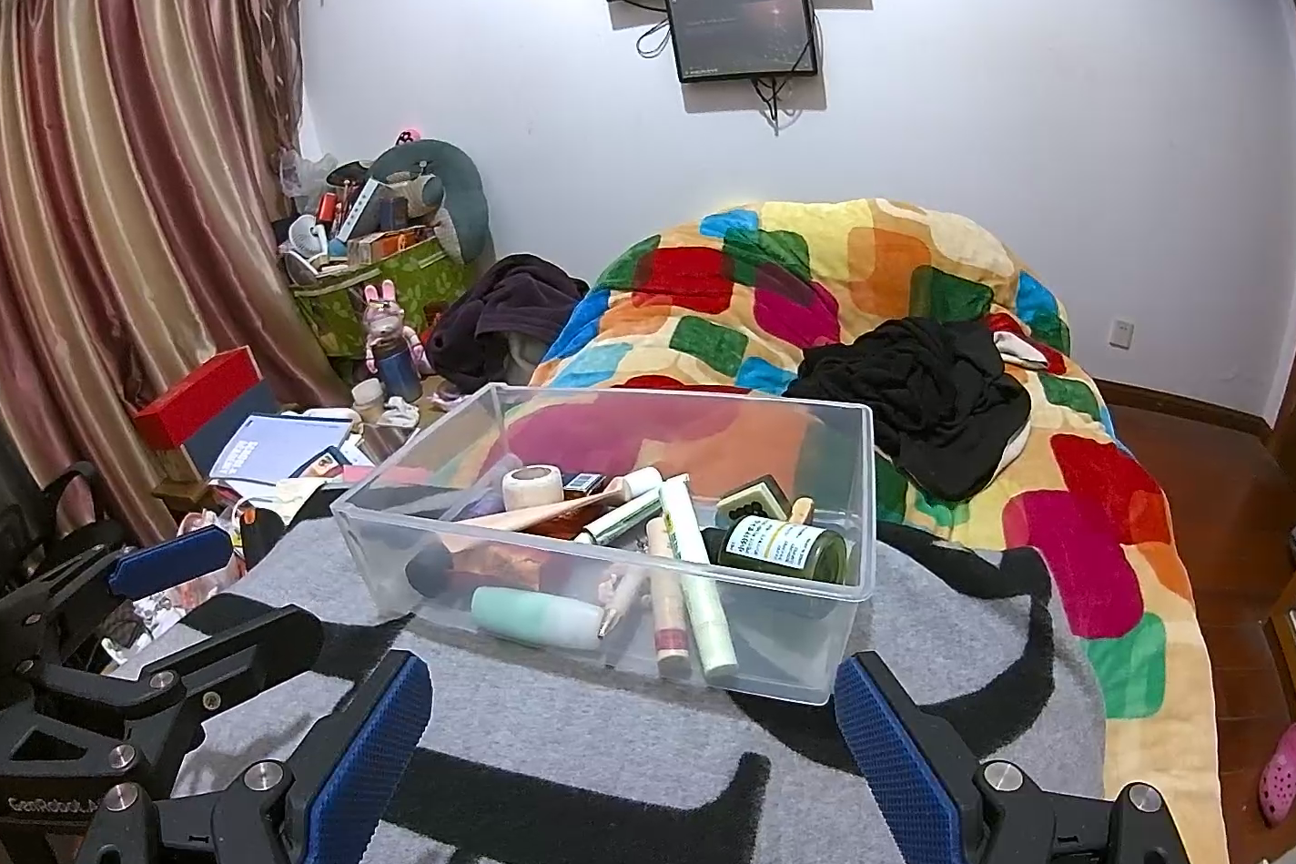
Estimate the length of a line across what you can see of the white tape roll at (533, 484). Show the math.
Real span ~ 3.8 cm
Edges: (502, 492), (561, 480)
Span in the image = sqrt((561 - 502)**2 + (492 - 480)**2) = 60 px
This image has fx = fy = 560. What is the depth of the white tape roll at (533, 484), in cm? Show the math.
Depth = focal length * real span / span in the image = 560 * 3.8 / 60 = 35.5 cm
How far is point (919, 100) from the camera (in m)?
1.094
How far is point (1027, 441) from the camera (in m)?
0.517
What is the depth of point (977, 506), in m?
0.496
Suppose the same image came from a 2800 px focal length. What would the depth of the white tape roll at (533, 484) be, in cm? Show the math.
Depth = focal length * real span / span in the image = 2800 * 3.8 / 60 = 177.3 cm
